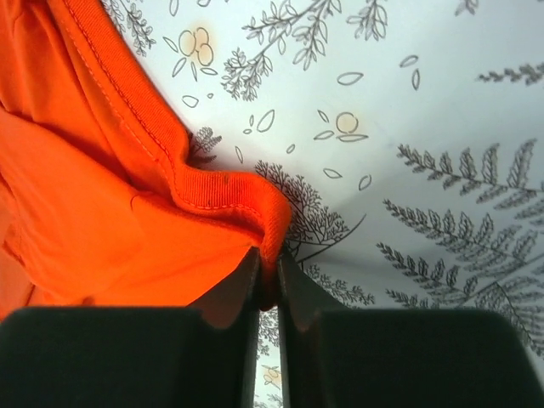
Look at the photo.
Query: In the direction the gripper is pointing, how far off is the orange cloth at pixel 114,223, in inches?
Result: 1.7
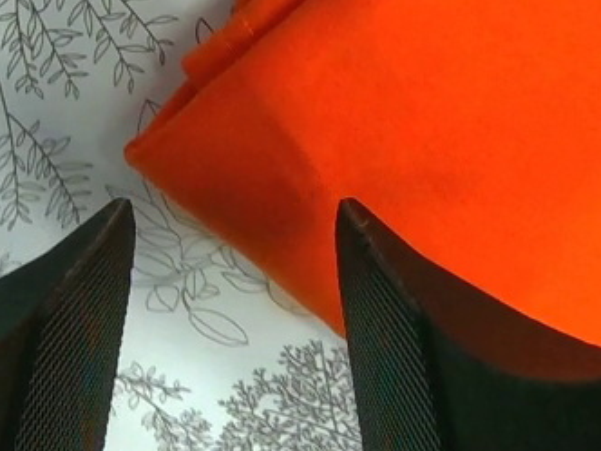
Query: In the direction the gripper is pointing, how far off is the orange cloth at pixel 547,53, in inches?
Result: 1.3
